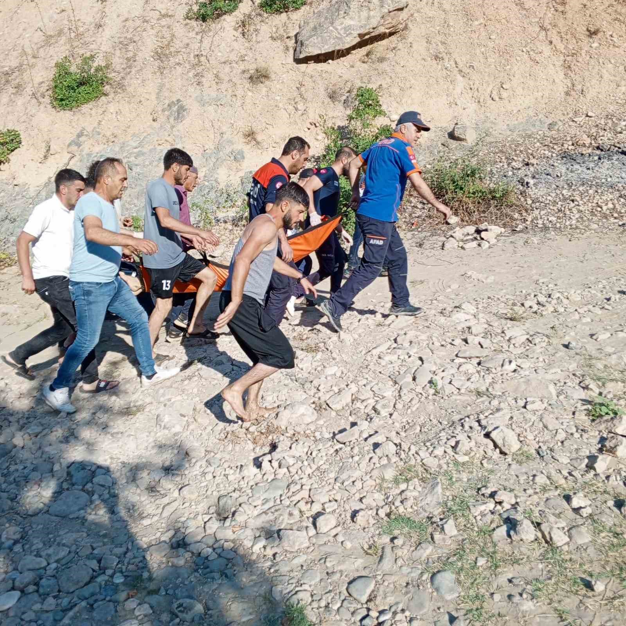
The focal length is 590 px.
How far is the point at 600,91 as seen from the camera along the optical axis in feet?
31.7

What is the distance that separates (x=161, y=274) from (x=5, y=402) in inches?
66.8

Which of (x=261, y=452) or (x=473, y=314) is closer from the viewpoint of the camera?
(x=261, y=452)

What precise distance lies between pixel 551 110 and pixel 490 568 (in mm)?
8772

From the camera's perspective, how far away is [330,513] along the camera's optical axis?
339 centimetres

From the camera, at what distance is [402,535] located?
10.4ft

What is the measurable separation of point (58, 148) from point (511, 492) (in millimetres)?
11163

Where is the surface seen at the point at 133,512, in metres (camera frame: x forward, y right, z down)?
(3.63, -1.12, 1.24)

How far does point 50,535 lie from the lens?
347cm

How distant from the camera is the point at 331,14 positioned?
37.3ft

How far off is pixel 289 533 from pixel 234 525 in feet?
1.18

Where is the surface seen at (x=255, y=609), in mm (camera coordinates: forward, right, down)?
(2830, -277, 1433)

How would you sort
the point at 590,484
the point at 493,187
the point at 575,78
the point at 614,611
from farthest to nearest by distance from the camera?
the point at 575,78 > the point at 493,187 > the point at 590,484 > the point at 614,611

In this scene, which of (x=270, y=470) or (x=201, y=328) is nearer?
(x=270, y=470)

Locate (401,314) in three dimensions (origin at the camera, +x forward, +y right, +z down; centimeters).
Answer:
(552, 84, 2)

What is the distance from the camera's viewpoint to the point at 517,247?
6914mm

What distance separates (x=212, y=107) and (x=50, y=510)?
369 inches

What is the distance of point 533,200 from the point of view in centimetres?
785

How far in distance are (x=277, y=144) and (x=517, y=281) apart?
6.14 metres

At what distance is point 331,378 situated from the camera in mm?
4684

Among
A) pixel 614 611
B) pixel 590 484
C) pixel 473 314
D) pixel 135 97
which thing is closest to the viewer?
pixel 614 611

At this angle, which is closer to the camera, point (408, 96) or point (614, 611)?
point (614, 611)

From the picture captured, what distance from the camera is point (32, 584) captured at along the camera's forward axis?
3.12 meters
